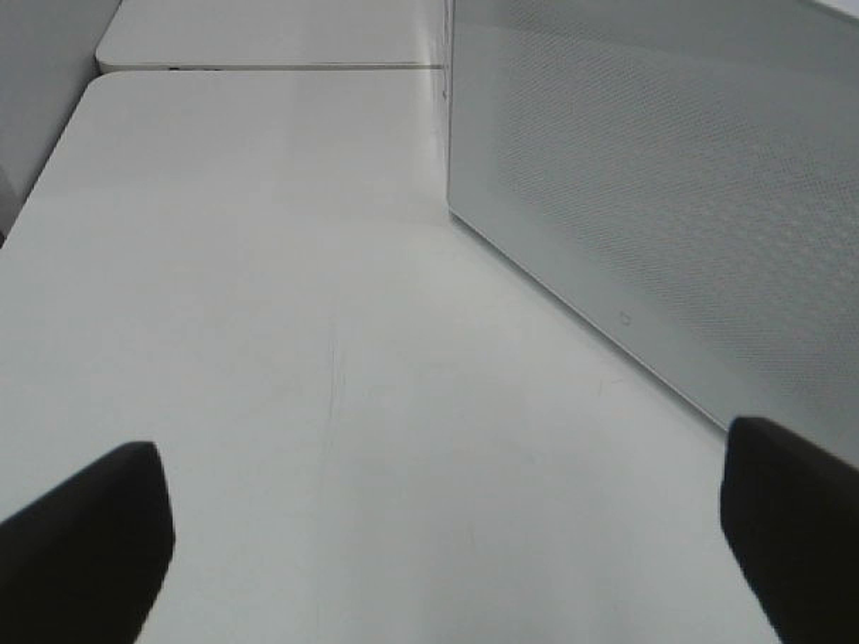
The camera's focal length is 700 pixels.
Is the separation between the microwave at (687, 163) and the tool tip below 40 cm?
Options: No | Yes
Yes
